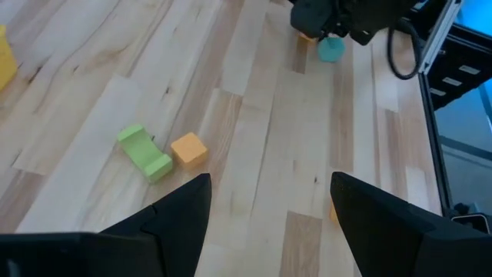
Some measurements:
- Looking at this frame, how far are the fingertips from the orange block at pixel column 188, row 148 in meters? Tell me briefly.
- Approximately 0.185 m.
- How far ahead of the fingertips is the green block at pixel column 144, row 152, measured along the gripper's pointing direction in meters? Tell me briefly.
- 0.165 m along the approach axis.
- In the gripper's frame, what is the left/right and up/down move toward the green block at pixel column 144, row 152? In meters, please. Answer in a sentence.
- Shift 0.129 m to the left and 0.054 m down.
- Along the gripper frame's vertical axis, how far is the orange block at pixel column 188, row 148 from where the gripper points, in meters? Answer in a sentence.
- You'd move 0.048 m down.
